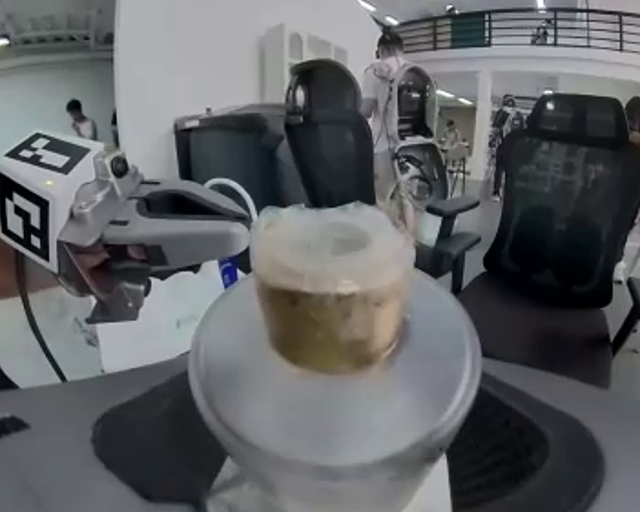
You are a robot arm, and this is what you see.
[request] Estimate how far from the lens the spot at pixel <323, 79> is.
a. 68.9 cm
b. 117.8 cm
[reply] a
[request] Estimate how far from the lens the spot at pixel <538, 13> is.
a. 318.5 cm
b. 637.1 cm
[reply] a
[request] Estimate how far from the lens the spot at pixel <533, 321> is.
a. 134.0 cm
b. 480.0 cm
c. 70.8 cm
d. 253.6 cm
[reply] c
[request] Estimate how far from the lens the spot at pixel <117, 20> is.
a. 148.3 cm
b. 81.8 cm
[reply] b
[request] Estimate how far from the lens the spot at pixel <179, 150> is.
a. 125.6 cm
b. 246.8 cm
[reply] a
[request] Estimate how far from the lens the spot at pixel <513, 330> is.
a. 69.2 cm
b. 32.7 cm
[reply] a
